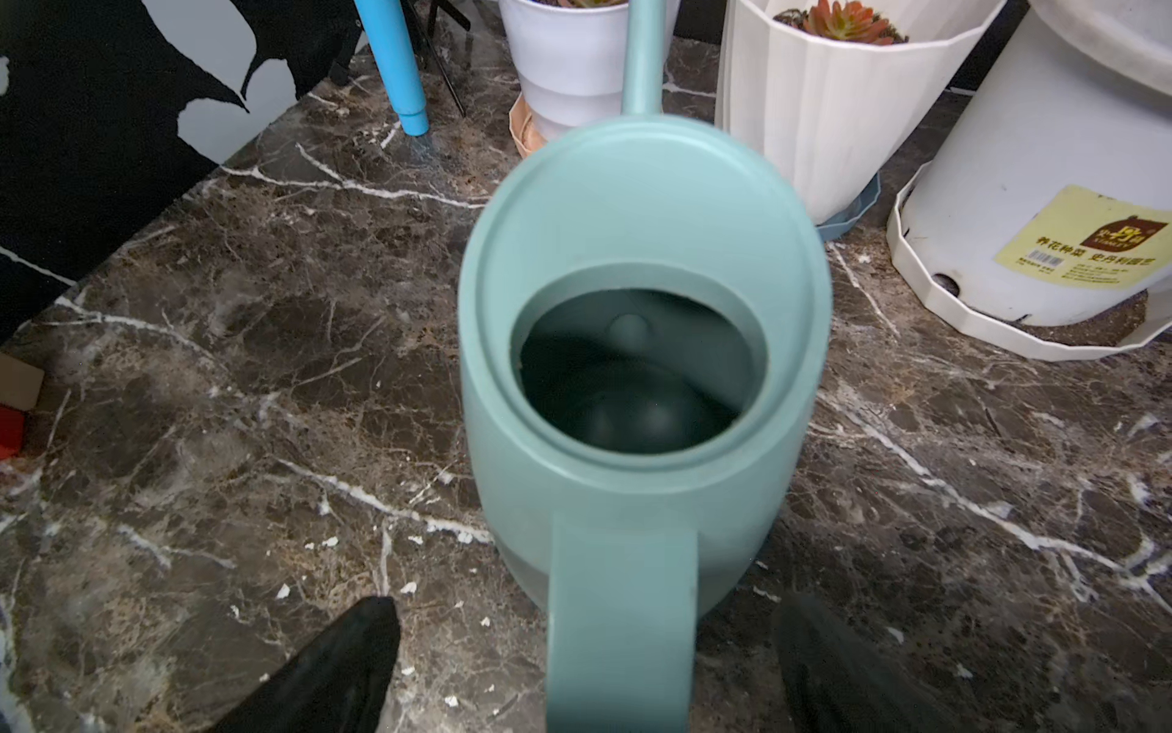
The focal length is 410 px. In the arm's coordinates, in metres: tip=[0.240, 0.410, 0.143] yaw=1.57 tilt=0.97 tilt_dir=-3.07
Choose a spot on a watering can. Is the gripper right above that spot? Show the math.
Watering can: at (644, 276)
Spot straight below the gripper: (583, 611)
Gap right in the picture ~ 0.016 m
Gap up in the picture ~ 0.063 m
Picture right, in the arm's axes = (cos(yaw), sin(yaw)) = (cos(1.57), sin(1.57)) = (0.001, 1.000)
Picture up, in the arm's axes = (-sin(yaw), cos(yaw)) = (-1.000, 0.001)
Move = gap right * picture right + gap up * picture up = 0.016 * (0.001, 1.000) + 0.063 * (-1.000, 0.001) = (-0.063, 0.016) m
Target = tip + move = (0.240, 0.410) + (-0.063, 0.016) = (0.177, 0.426) m
Distance to move = sqrt((-0.063)**2 + 0.016**2) = 0.065 m
Lined up (within 0.02 m)? 0.065 >= 0.02, so no
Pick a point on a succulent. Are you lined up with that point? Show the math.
Succulent: at (860, 32)
Spot straight below the gripper: (583, 611)
Gap right in the picture ~ 0.160 m
Gap up in the picture ~ 0.287 m
Picture right, in the arm's axes = (cos(yaw), sin(yaw)) = (cos(1.57), sin(1.57)) = (0.001, 1.000)
Picture up, in the arm's axes = (-sin(yaw), cos(yaw)) = (-1.000, 0.001)
Move = gap right * picture right + gap up * picture up = 0.160 * (0.001, 1.000) + 0.287 * (-1.000, 0.001) = (-0.287, 0.160) m
Target = tip + move = (0.240, 0.410) + (-0.287, 0.160) = (-0.047, 0.570) m
Distance to move = sqrt((-0.287)**2 + 0.160**2) = 0.329 m
Lined up (within 0.02 m)? 0.329 >= 0.02, so no
